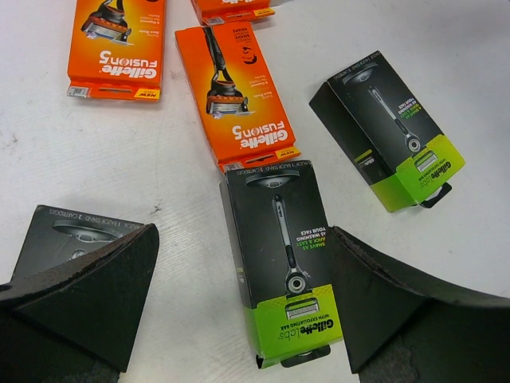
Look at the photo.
<question>Where's the orange razor pack at column 213, row 12 relative to the claw, left or right?
(A) right
(B) left</question>
<answer>B</answer>
<question>Lateral shift needed to align the end effector with the black-and-lime pack at column 276, row 223?
(A) 0.03 metres to the right
(B) 0.03 metres to the left</question>
<answer>A</answer>
<question>How much farther forward along the gripper's axis is the orange razor pack at column 213, row 12 than the fingertips?
(A) 0.35 metres
(B) 0.60 metres
(C) 1.73 metres
(D) 1.02 metres</question>
<answer>A</answer>
<question>how far is the black-and-lime pack at column 276, row 223 in front of gripper along the direction its pointing
(A) 0.19 metres
(B) 0.10 metres
(C) 0.37 metres
(D) 0.71 metres</question>
<answer>B</answer>
